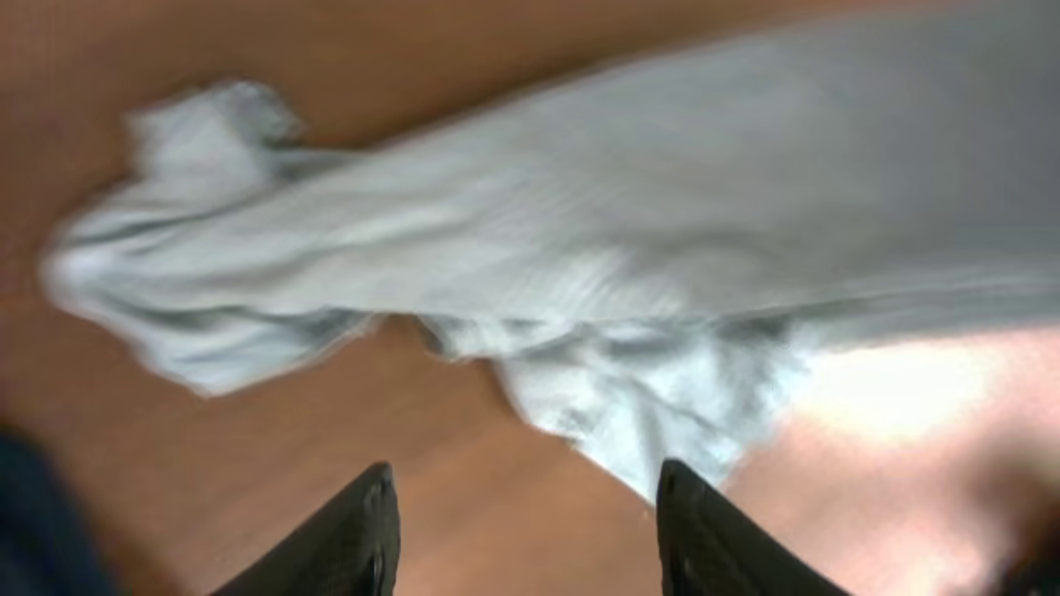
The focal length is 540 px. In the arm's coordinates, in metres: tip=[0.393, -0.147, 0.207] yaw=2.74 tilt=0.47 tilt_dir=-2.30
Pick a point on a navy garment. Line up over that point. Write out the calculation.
Navy garment: at (50, 562)
Where the gripper would land: (469, 353)
Error right in the image ≈ -0.201 m
Error up in the image ≈ -0.098 m
Image right, in the arm's axes = (cos(yaw), sin(yaw)) = (cos(2.74), sin(2.74)) = (-0.920, 0.391)
Image up, in the arm's axes = (-sin(yaw), cos(yaw)) = (-0.391, -0.920)
Move = error right × image right + error up × image up = -0.201 × (-0.920, 0.391) + (-0.098) × (-0.391, -0.920) = (0.223, 0.012) m
Goal = tip + move = (0.393, -0.147) + (0.223, 0.012) = (0.616, -0.135) m
Length of the move = √(0.223² + 0.012²) = 0.223 m
Lined up to begin with (within 0.02 m)? 0.223 ≥ 0.02, so no
